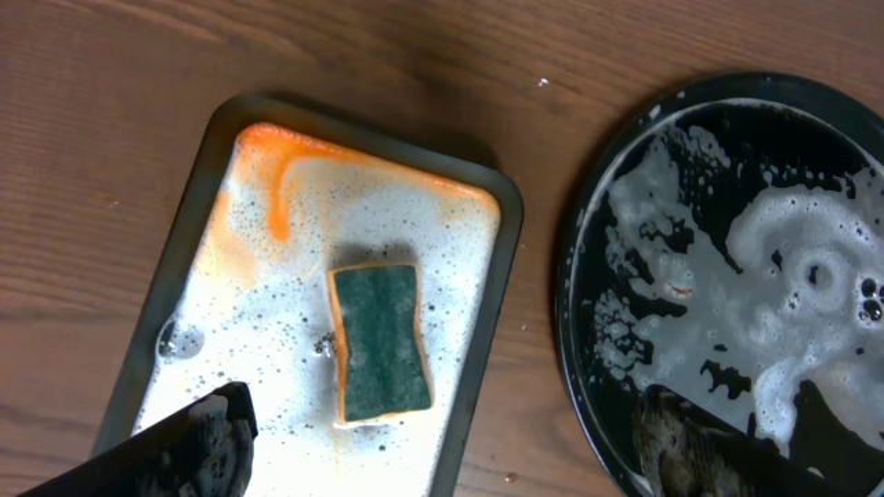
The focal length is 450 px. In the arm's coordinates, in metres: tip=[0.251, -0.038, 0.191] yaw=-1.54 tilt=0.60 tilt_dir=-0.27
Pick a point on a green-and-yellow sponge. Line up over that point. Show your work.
Green-and-yellow sponge: pixel (379, 343)
Spot straight below the gripper: (385, 339)
Gap right in the picture ≈ -0.004 m
Gap up in the picture ≈ -0.002 m
Picture right, in the arm's axes = (cos(yaw), sin(yaw)) = (cos(-1.54), sin(-1.54)) = (0.031, -1.000)
Picture up, in the arm's axes = (-sin(yaw), cos(yaw)) = (1.000, 0.031)
Move = gap right · picture right + gap up · picture up = -0.004 · (0.031, -1.000) + (-0.002) · (1.000, 0.031) = (-0.002, 0.004) m
Goal = tip + move = (0.251, -0.038) + (-0.002, 0.004) = (0.249, -0.034) m
Length of the move = √((-0.002)² + 0.004²) = 0.004 m
Lined up to begin with (within 0.02 m)? 0.004 < 0.02, so yes
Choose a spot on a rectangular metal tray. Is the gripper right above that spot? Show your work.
Rectangular metal tray: pixel (207, 152)
Spot straight below the gripper: (385, 339)
Gap right in the picture ≈ -0.107 m
Gap up in the picture ≈ 0.108 m
Picture right, in the arm's axes = (cos(yaw), sin(yaw)) = (cos(-1.54), sin(-1.54)) = (0.031, -1.000)
Picture up, in the arm's axes = (-sin(yaw), cos(yaw)) = (1.000, 0.031)
Move = gap right · picture right + gap up · picture up = -0.107 · (0.031, -1.000) + 0.108 · (1.000, 0.031) = (0.105, 0.110) m
Goal = tip + move = (0.251, -0.038) + (0.105, 0.110) = (0.356, 0.072) m
Length of the move = √(0.105² + 0.110²) = 0.152 m
Lined up (within 0.02 m)? 0.152 ≥ 0.02, so no
